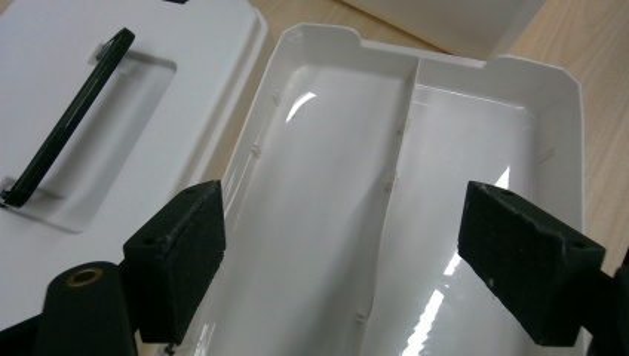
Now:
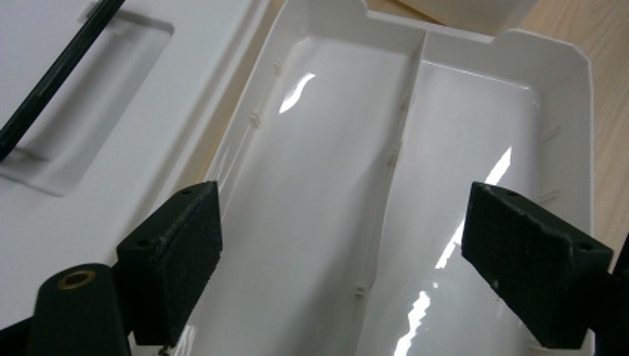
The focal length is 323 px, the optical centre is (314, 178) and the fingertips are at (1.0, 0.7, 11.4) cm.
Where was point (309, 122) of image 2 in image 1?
[308, 149]
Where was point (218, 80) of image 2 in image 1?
[220, 114]
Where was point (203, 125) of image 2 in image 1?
[207, 157]
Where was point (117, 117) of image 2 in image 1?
[127, 153]
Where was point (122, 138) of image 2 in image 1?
[132, 175]
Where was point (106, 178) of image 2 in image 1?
[118, 214]
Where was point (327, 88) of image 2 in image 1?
[325, 114]
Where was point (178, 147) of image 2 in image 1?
[184, 180]
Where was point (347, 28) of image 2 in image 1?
[343, 57]
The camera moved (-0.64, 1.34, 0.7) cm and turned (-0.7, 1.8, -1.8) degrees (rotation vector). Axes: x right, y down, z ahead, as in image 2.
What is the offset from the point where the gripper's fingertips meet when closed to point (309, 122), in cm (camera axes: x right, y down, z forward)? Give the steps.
Same point in image 1: (308, 149)
Lens distortion: small
Corrected for the turn = (308, 149) rotated by (0.7, -1.8, 1.8) degrees = (299, 145)
Disparity in y = 145 − 122 = 23 px
Pixels from centre = 145 − 178 = -33 px
Depth = (focal length × move down − pixels from centre × move ahead) / disparity = (323 × 1.34 − (-33) × 0.7) / 23 = (432.82 − (-23.1)) / 23 = 455.92 / 23 = 19.8 cm
Right of the camera = (x − centre x) × depth / focal length = (309 − 314) × 19.8 / 323 = -0.3 cm
Down from the camera = (y − centre y) × depth / focal length = (122 − 178) × 19.8 / 323 = -3.4 cm
From the fingertips = (right, down, depth) − fingertips = (-0.3, -3.4, 19.8) − (1.0, 0.7, 11.4) = (-1.3, -4.1, 8.4) cm
Would the fingertips close on that exact spot? no
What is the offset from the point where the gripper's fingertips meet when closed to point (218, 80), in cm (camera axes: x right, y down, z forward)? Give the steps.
Same point in image 1: (220, 114)
Lens distortion: small
Corrected for the turn = (220, 114) rotated by (0.7, -1.8, 1.8) degrees = (211, 106)
Disparity in y = 106 − 80 = 26 px
Pixels from centre = 106 − 178 = -72 px
Depth = (focal length × move down − pixels from centre × move ahead) / disparity = (323 × 1.34 − (-72) × 0.7) / 26 = (432.82 − (-50.4)) / 26 = 483.22 / 26 = 18.6 cm
Right of the camera = (x − centre x) × depth / focal length = (218 − 314) × 18.6 / 323 = -5.5 cm
Down from the camera = (y − centre y) × depth / focal length = (80 − 178) × 18.6 / 323 = -5.6 cm
From the fingertips = (right, down, depth) − fingertips = (-5.5, -5.6, 18.6) − (1.0, 0.7, 11.4) = (-6.5, -6.3, 7.2) cm
Would the fingertips close on that exact spot? no
